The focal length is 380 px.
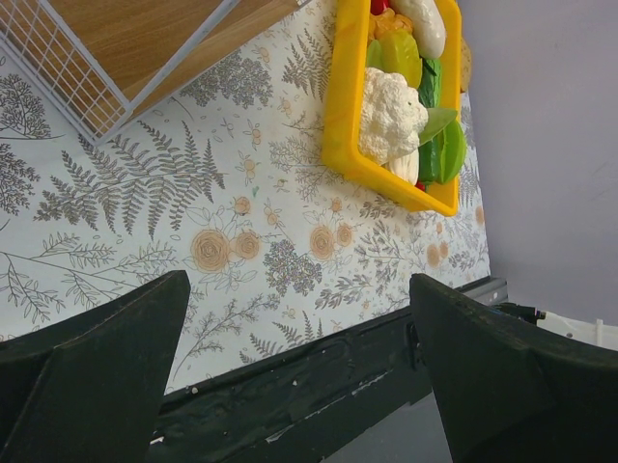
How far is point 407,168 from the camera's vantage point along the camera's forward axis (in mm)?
503

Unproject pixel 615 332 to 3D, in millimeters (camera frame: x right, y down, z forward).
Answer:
(373, 116, 445)

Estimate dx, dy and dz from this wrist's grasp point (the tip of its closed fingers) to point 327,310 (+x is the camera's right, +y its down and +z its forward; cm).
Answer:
(3.2, 7.0, 29.7)

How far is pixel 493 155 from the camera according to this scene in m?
0.799

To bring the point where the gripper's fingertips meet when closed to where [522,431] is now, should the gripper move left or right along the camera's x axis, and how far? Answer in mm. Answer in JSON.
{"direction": "right", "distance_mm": 45}

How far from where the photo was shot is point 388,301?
20.83 inches

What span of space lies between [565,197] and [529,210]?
6.6 cm

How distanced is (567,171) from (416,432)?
0.552m

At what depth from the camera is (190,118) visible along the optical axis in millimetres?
346

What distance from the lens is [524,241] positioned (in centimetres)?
77.2

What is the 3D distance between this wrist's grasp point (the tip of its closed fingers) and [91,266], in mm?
203

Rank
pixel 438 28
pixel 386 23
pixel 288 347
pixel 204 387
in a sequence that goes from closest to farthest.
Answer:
pixel 204 387 < pixel 288 347 < pixel 386 23 < pixel 438 28

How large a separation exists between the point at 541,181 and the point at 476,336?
789mm

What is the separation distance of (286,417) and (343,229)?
0.225m

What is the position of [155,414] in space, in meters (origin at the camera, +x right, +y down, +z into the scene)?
(-0.046, 0.057, 0.118)

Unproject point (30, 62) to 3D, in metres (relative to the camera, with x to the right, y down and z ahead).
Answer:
(-0.187, -0.119, 0.258)

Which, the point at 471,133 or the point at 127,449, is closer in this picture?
the point at 127,449

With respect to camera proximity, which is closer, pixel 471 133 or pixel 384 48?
pixel 384 48

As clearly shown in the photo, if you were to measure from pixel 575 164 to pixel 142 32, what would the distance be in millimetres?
751

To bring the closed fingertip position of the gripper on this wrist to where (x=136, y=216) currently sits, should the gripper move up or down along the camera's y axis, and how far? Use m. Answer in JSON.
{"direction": "up", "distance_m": 0.033}

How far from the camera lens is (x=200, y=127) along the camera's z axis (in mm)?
352

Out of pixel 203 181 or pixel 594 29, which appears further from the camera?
pixel 594 29

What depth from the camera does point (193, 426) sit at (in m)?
0.324

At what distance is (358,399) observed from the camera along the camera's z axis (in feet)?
1.536

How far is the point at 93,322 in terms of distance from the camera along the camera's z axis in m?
0.090

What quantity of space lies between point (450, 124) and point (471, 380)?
20.31 inches

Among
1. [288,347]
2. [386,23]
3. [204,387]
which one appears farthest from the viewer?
[386,23]
